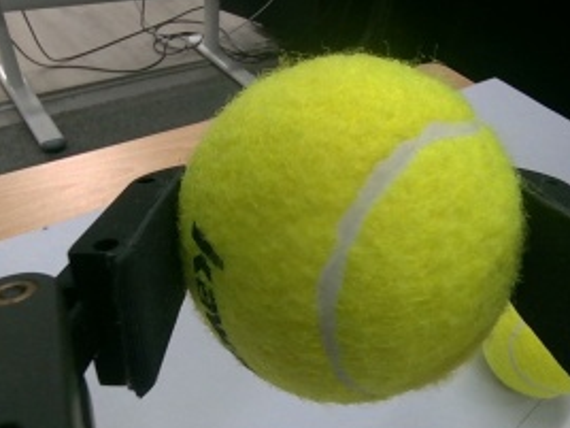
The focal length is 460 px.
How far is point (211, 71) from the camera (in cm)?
200.5
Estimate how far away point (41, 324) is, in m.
0.065
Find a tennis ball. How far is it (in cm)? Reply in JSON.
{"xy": [351, 211], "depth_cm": 7.2}
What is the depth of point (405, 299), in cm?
7.4
